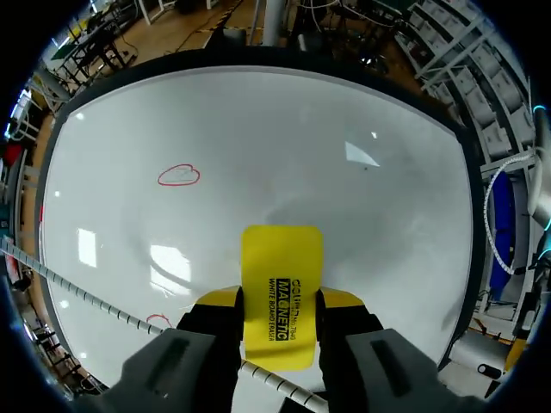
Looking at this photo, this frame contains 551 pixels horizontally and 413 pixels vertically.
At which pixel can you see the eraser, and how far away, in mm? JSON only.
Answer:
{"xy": [281, 292], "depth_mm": 89}

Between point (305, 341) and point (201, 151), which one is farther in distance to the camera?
point (201, 151)

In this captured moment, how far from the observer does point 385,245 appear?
6.91 inches

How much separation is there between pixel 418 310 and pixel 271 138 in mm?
301

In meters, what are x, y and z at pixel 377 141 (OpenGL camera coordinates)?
(0.119, 0.085, -0.188)

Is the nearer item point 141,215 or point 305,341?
point 305,341

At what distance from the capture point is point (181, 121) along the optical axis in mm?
162

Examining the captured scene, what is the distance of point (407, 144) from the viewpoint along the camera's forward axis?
0.640 ft

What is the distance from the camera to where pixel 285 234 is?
3.69 inches

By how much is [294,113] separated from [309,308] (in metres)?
0.183

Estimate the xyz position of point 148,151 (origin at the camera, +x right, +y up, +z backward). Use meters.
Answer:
(-0.145, 0.065, -0.155)

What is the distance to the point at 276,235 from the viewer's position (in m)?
0.093

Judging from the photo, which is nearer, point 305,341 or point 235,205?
point 305,341

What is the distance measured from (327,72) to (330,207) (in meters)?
0.190

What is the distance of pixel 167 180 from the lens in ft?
0.509

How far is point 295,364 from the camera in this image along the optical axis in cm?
8.4

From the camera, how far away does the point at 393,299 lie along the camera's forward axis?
171 millimetres

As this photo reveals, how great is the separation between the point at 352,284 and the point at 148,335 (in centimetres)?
24.4
